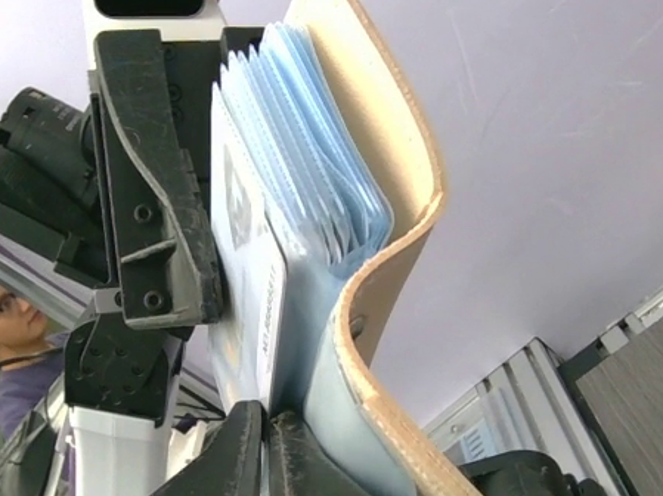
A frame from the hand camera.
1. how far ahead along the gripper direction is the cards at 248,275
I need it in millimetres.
Estimated 18 mm.
